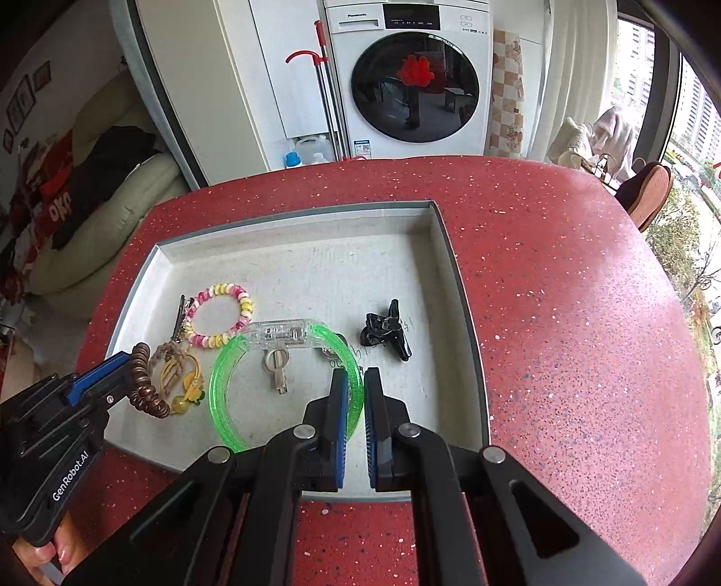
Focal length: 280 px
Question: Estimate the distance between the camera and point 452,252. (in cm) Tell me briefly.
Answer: Point 452,252 lies at roughly 17.9 cm from the camera.

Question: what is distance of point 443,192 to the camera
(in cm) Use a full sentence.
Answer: From the look of it, point 443,192 is 27.5 cm from the camera.

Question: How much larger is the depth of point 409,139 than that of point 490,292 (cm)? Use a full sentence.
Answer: Point 409,139 is more remote from the camera than point 490,292 by 79.2 cm.

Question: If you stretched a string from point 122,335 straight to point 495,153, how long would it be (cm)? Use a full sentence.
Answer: Measured point to point, point 122,335 and point 495,153 are 142.6 cm apart.

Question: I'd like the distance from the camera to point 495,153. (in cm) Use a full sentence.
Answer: From where the picture was taken, point 495,153 is about 102.4 cm away.

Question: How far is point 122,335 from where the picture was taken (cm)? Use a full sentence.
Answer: From where the picture was taken, point 122,335 is about 19.4 cm away.

